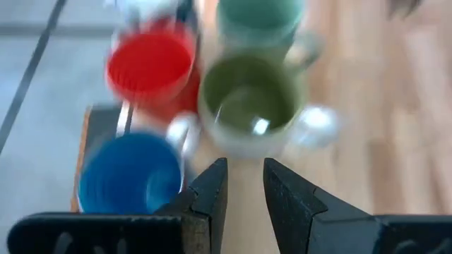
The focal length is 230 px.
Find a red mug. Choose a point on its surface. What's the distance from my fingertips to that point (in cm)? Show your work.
Where the fingertips would meet: at (248, 168), depth ~ 11.0 cm
Red mug: at (152, 70), depth ~ 23.7 cm
Forward = object depth - fingertip depth = 23.7 - 11.0 = 12.7 cm
Right of the fingertips ~ -8.8 cm
Down from the fingertips ~ -7.9 cm
Total distance = sqrt(forward**2 + right**2 + down**2) = sqrt(12.7**2 + (-8.8)**2 + (-7.9)**2) = 17.4 cm
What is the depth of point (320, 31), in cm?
36.7
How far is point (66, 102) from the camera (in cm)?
138.0
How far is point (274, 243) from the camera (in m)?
0.24
